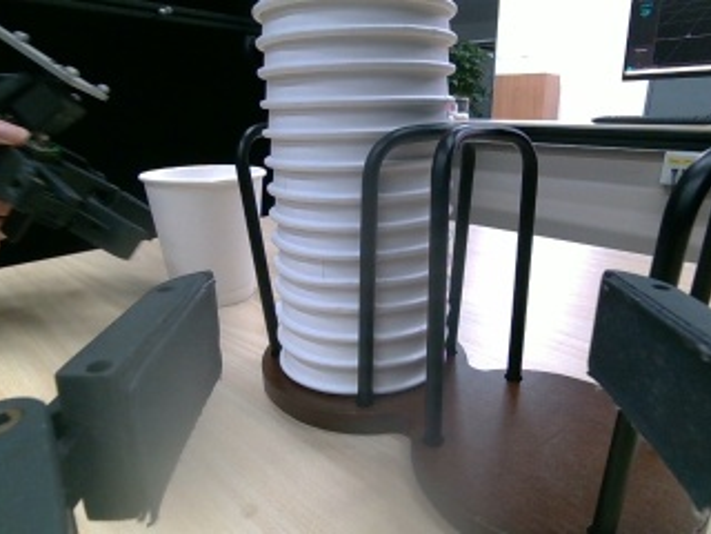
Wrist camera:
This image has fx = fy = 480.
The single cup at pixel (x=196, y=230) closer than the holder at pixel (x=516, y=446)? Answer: No.
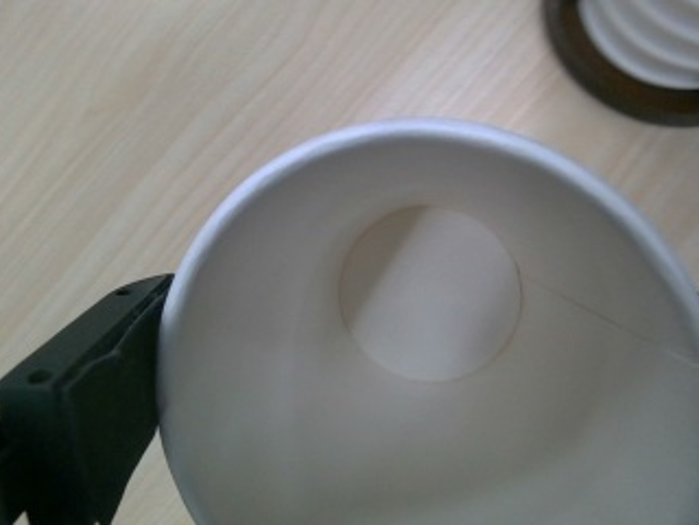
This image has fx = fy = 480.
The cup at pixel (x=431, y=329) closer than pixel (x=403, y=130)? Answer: No.
